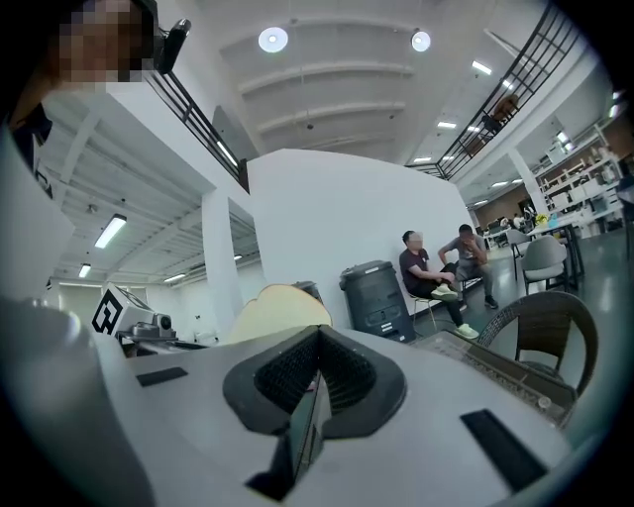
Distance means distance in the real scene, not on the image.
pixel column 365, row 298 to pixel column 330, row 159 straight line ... 2.38 metres
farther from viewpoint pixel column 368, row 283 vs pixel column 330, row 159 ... Pixel column 330, row 159
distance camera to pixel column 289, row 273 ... 2.17 metres
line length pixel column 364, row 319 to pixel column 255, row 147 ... 4.79 metres
